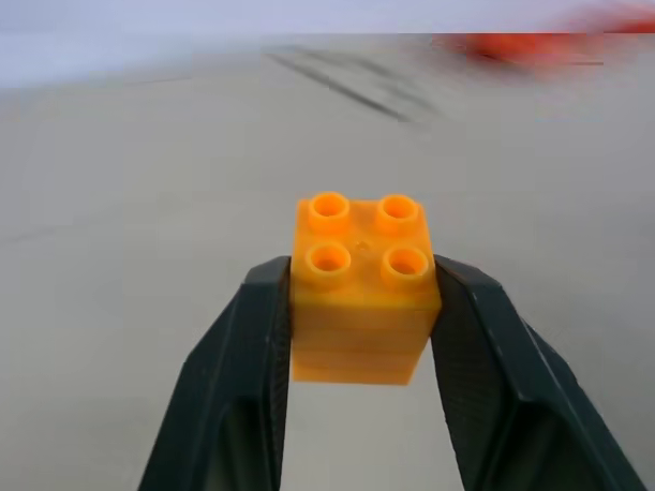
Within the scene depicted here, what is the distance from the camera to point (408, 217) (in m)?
0.10

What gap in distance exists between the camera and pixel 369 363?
10.1 centimetres

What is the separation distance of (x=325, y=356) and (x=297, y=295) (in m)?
0.02

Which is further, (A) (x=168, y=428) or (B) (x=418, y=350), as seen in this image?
(B) (x=418, y=350)

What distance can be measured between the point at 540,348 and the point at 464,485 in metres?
0.03

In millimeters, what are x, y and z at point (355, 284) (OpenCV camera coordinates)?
(6, 8, 88)

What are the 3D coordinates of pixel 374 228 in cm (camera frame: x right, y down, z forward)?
(1.1, -0.4, 9.8)

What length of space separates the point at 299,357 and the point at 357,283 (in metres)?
0.03

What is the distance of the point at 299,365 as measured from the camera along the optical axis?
0.10 metres

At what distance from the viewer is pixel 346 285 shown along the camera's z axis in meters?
0.09

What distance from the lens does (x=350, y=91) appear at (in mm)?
535

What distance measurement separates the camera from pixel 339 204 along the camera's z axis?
0.10 meters

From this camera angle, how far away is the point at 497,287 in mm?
76

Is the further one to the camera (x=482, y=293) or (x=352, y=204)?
(x=352, y=204)

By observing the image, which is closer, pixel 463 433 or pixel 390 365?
pixel 463 433

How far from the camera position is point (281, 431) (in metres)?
0.07

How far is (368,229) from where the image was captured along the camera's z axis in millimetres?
97

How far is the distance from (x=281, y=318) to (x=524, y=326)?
4.1 centimetres

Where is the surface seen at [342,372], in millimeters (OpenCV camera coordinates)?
(4, 31, 104)

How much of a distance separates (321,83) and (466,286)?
1.783 ft
